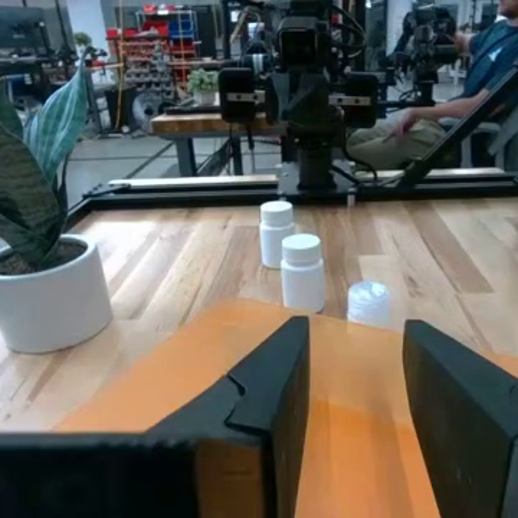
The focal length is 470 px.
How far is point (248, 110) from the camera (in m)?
0.568
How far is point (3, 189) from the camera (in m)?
0.348
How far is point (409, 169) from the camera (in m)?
0.773
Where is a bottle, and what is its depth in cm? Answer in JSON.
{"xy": [302, 251], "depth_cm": 42.7}
